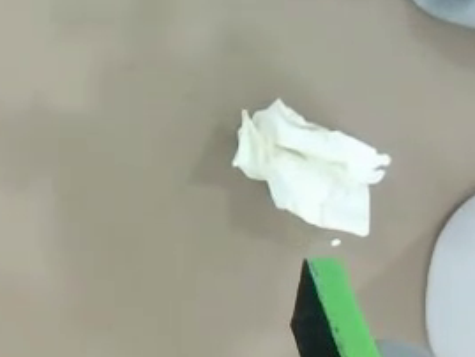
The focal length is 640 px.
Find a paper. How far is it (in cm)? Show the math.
Pixel: (318, 170)
Opposite edges: (238, 133), (369, 199)
Size in the image = sqrt((369 - 238)^2 + (199 - 133)^2) = 147 px
Physical size ≈ 7.8 cm
Depth = focal length * physical size / size in the image = 640 * 7.8 / 147 = 34.0 cm
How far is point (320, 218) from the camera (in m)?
0.323
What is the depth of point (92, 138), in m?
0.342
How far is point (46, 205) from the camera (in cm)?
34.5
